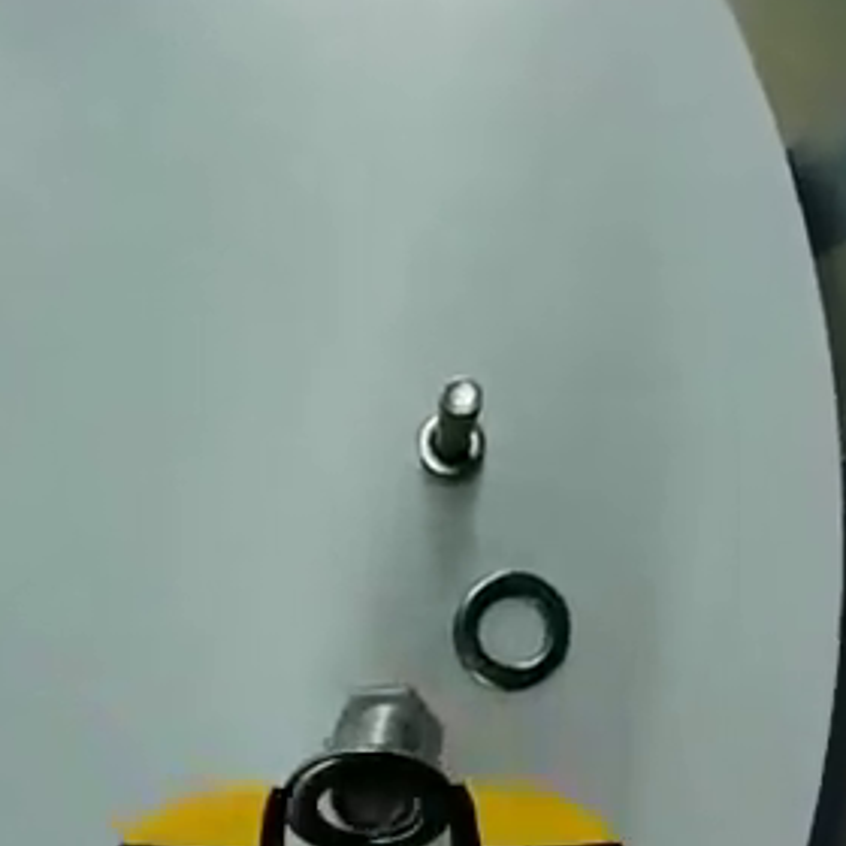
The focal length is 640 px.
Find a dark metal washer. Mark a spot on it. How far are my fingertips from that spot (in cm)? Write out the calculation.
Where the fingertips would meet: at (344, 751), depth ≈ 12.4 cm
Dark metal washer: at (530, 587), depth ≈ 19.2 cm
Ahead = object depth − fingertip depth = 19.2 − 12.4 = 6.8 cm
Right of the fingertips ≈ 5.6 cm
Down from the fingertips ≈ -2.5 cm
Distance = √(ahead² + right² + down²) = √(6.8² + 5.6² + (-2.5)²) = 9.2 cm
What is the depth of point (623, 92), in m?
0.215
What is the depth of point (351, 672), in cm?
19.5
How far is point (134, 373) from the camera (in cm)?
21.6
